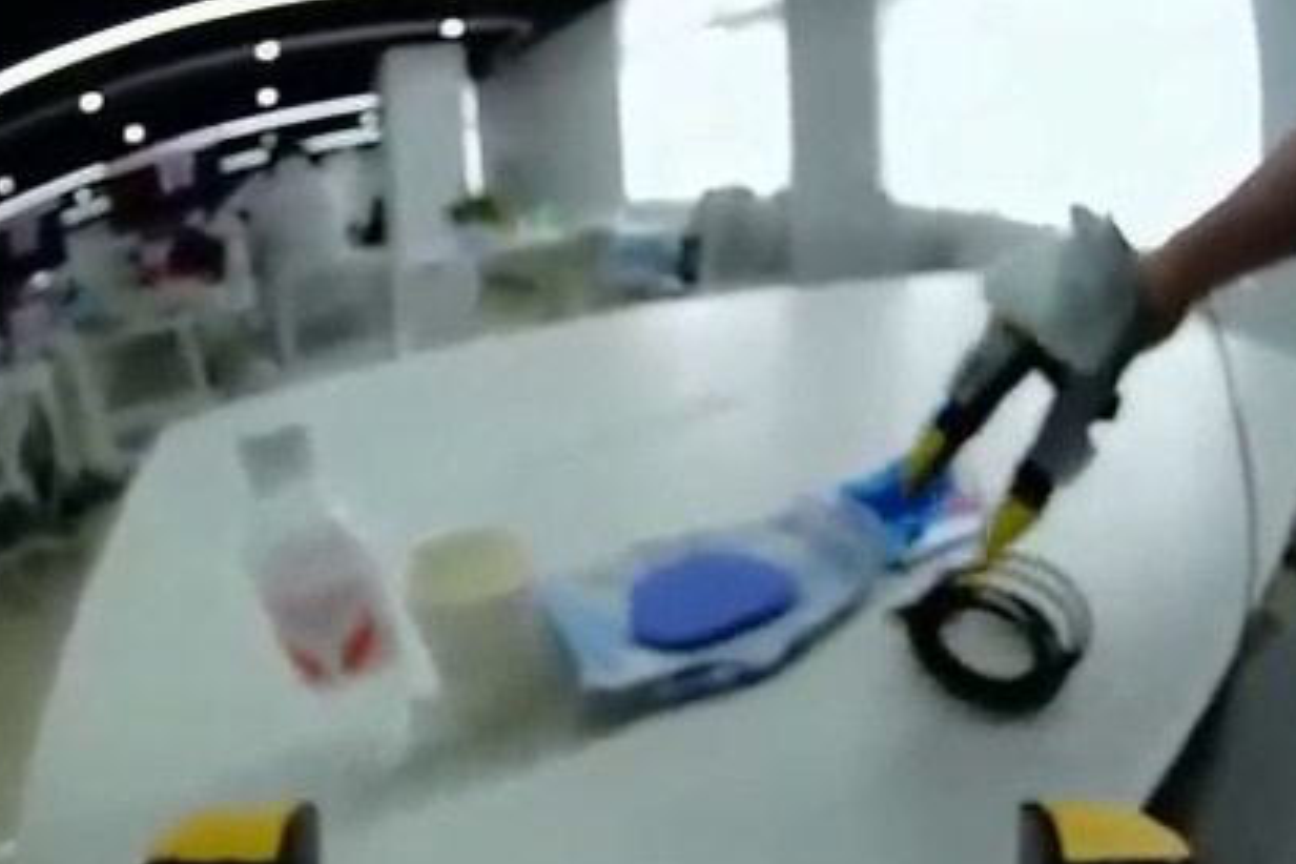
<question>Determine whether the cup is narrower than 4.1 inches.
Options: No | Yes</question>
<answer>Yes</answer>
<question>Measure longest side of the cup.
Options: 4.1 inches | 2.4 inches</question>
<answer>4.1 inches</answer>
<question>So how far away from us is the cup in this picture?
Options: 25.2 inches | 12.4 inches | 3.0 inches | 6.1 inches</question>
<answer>12.4 inches</answer>
